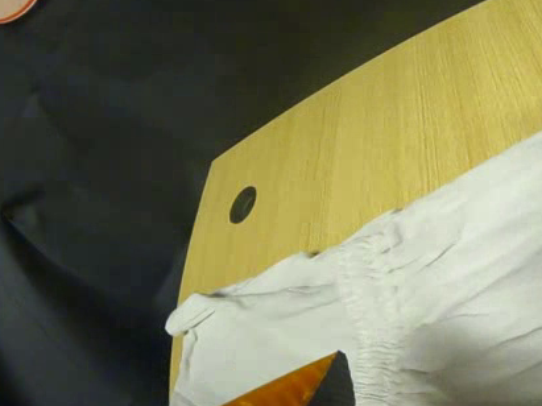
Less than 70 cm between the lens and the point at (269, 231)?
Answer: yep
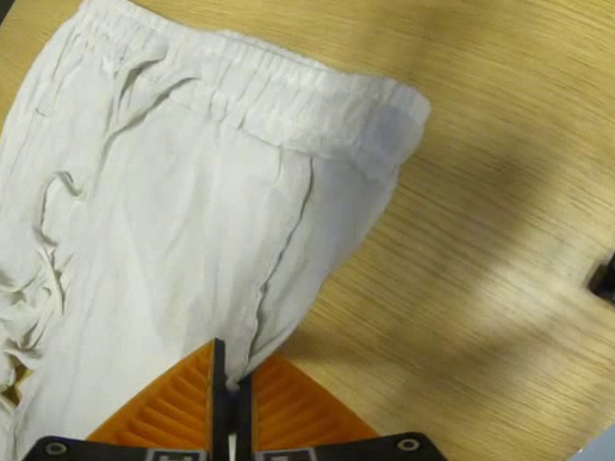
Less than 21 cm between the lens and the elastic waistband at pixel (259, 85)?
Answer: yep
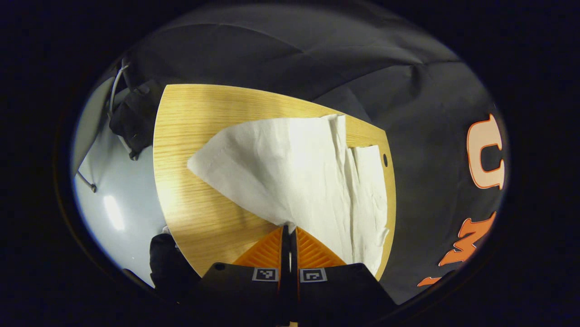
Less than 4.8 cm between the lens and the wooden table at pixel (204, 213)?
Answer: nope
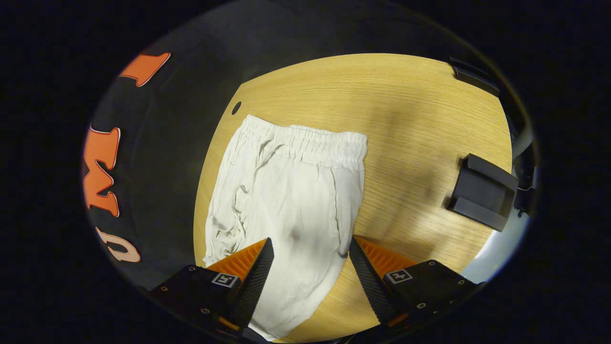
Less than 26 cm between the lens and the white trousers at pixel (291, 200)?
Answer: yep
